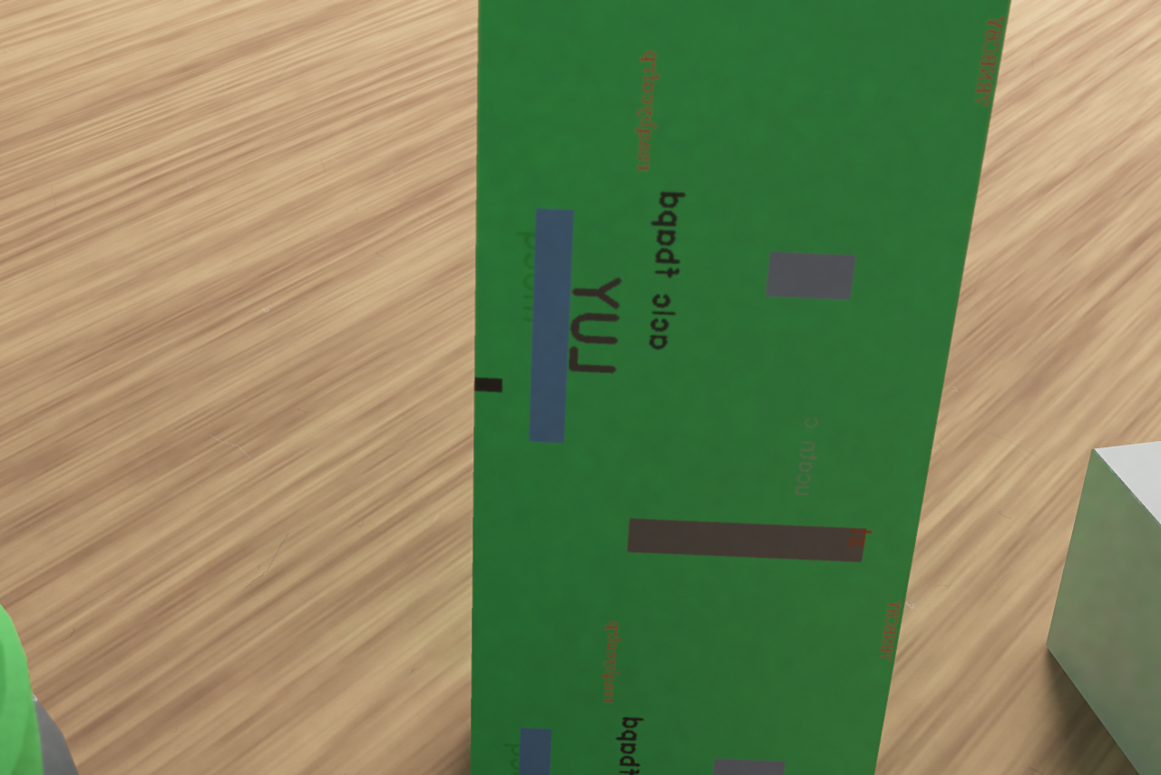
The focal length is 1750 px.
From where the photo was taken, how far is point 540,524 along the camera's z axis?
0.268 m

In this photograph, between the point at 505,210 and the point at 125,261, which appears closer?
the point at 505,210

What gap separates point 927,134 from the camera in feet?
0.763

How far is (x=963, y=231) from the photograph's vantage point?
0.240 meters

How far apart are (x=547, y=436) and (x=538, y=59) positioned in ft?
0.193

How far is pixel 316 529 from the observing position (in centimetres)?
43.3

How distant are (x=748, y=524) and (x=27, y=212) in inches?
14.78

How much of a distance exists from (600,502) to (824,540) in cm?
3.5

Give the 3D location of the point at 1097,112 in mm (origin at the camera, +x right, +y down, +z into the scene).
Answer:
(200, -107, 680)

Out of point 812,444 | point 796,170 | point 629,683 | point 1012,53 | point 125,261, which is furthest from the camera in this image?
point 1012,53

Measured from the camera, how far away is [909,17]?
0.224 meters

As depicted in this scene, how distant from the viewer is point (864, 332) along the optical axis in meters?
0.249

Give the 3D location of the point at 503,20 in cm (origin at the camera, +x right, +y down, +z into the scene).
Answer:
(-1.0, -4.7, 22.5)

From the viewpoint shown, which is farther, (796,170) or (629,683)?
(629,683)

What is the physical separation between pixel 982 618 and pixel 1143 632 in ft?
0.179

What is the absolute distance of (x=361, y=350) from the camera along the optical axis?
0.506 metres

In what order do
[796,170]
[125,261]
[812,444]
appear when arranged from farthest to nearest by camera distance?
[125,261], [812,444], [796,170]

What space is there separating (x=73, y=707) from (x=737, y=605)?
170mm

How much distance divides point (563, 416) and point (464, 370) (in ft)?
0.800

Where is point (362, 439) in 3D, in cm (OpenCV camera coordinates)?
(-5.8, 1.4, 46.7)

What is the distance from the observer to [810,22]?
225 millimetres

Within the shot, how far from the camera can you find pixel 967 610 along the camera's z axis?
41.6 centimetres

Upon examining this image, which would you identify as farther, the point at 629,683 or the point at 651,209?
the point at 629,683
